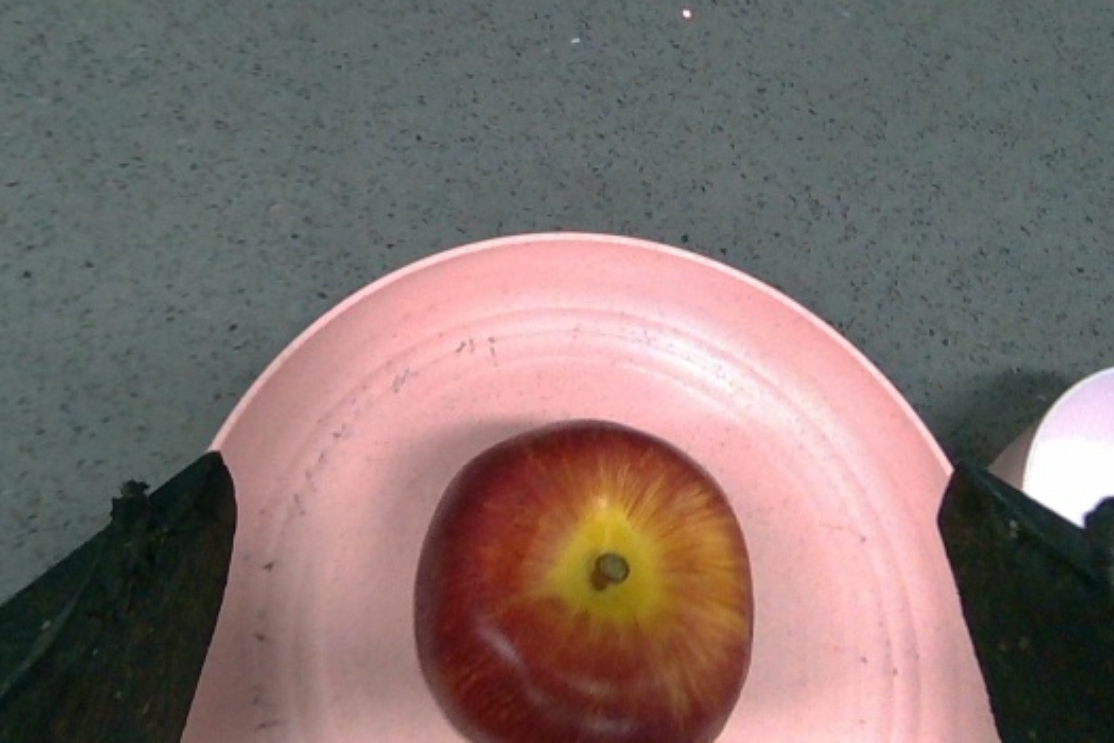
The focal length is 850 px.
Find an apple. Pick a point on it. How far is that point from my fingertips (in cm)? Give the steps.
Where the fingertips would meet: pixel (587, 488), depth ≈ 10.2 cm
Apple: pixel (584, 586), depth ≈ 17.0 cm
Forward = object depth − fingertip depth = 17.0 − 10.2 = 6.8 cm
Right of the fingertips ≈ 0.6 cm
Down from the fingertips ≈ 3.2 cm
Total distance = √(forward² + right² + down²) = √(6.8² + 0.6² + 3.2²) = 7.5 cm
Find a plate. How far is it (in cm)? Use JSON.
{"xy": [858, 729], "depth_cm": 23.1}
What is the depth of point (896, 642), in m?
0.240
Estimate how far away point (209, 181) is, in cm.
28.5
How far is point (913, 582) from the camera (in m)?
0.244
